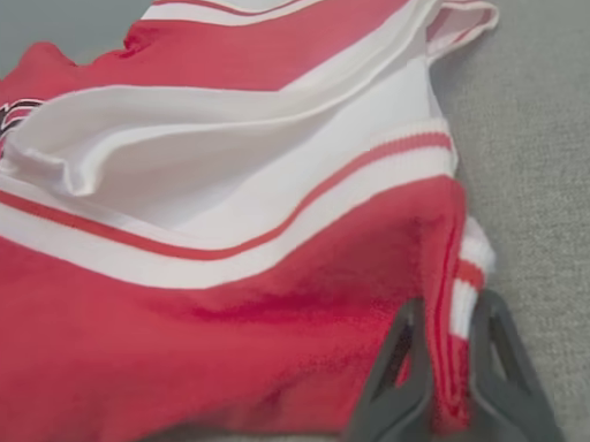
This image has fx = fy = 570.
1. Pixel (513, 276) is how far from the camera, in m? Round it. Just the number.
0.12
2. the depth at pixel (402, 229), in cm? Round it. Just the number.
10
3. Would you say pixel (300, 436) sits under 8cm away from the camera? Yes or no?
No
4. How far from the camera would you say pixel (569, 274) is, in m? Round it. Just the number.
0.11
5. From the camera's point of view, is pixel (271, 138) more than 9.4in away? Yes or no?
No
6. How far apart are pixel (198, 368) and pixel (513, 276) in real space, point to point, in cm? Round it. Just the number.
7
